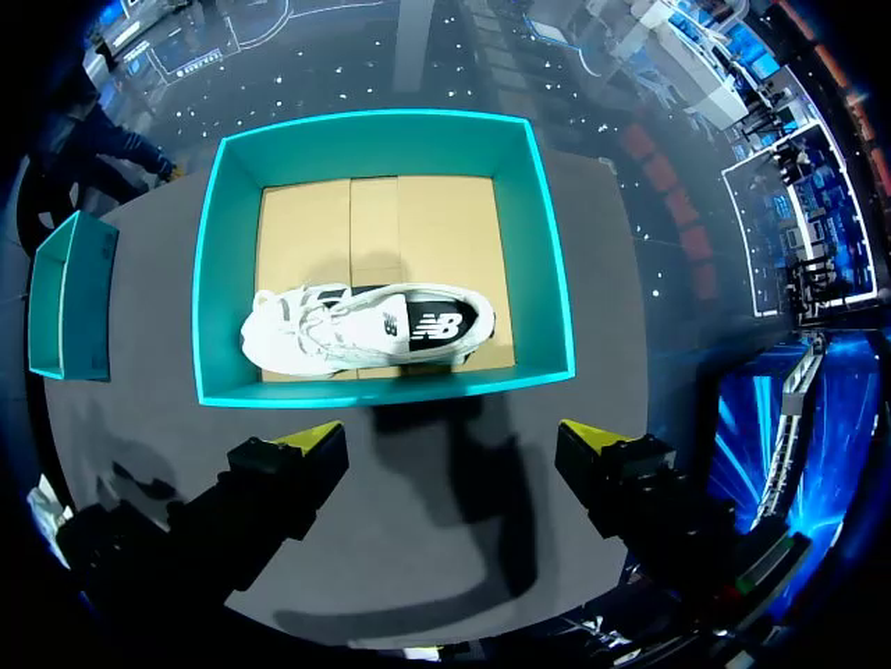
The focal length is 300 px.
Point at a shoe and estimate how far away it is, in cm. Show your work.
Pixel: (316, 331)
Opposite edges: (365, 288), (371, 366)
Size in the image = sqrt((371 - 365)**2 + (366 - 288)**2) = 78 px
Real size ~ 7.5 cm
Distance = focal length * real size / size in the image = 300 * 7.5 / 78 = 28.8 cm
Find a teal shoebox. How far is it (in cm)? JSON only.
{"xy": [387, 142], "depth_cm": 30.8}
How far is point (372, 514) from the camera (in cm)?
34.7
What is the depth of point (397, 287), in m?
0.280
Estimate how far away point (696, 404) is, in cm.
131.9
